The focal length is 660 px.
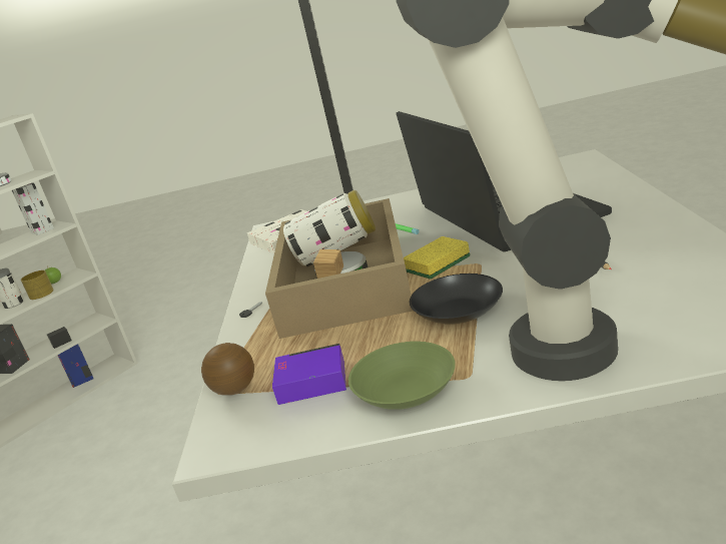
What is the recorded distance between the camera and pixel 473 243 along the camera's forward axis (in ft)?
3.68

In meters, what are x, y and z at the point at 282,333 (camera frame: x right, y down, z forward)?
(-0.116, 0.088, 0.957)

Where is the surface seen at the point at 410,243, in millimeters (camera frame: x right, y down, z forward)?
(84, -50, 1180)

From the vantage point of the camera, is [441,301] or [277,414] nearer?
[277,414]

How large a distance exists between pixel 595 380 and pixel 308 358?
1.118ft

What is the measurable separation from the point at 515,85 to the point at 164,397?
7.190 feet

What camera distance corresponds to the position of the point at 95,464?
2213mm

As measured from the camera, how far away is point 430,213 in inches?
51.04

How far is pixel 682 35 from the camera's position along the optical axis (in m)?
0.69

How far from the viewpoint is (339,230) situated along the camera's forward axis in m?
1.07

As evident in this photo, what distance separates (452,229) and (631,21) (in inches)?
21.90

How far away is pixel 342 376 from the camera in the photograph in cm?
79.9

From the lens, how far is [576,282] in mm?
687

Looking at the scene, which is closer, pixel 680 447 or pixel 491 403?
pixel 491 403

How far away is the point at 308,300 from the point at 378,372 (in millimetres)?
183

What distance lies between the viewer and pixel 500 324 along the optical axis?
868 millimetres
